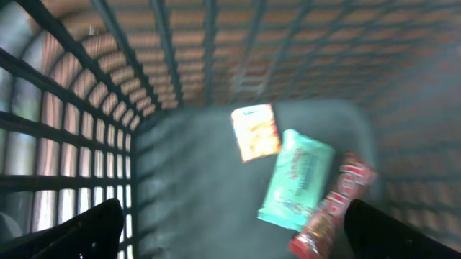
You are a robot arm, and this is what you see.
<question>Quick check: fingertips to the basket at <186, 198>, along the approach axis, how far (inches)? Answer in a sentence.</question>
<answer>The gripper's remaining advance to be level with the basket at <186, 198> is 6.9in.</answer>
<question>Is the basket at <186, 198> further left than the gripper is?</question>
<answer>Yes</answer>
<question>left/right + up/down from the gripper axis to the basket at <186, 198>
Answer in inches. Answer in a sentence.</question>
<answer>To center the basket at <186, 198> on the tool axis, the gripper moves 2.4in left and 6.0in down.</answer>
